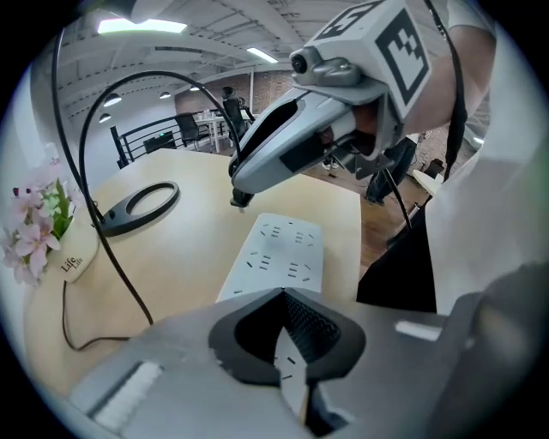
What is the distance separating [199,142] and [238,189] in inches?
140.68

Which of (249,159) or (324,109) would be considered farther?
(249,159)

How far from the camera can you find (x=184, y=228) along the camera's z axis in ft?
0.65

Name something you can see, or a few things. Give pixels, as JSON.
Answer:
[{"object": "power strip", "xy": [279, 253]}]

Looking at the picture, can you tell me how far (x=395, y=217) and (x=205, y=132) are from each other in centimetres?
362.9

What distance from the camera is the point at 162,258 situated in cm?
15.4

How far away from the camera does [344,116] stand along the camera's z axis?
0.207 feet

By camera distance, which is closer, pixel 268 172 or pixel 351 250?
pixel 268 172

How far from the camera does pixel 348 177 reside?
2080 millimetres

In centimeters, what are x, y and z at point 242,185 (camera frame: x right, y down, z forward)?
(-2.6, -2.7, 9.4)

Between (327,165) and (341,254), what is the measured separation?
2.52m

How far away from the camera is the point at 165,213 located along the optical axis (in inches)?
8.35

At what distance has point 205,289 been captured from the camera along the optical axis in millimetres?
136

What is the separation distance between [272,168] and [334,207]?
222 mm

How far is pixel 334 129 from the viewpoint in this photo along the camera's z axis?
2.80 inches

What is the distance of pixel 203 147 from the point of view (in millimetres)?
2614

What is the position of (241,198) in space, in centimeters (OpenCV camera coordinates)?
(-3.4, -2.2, 12.0)

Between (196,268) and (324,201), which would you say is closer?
(196,268)
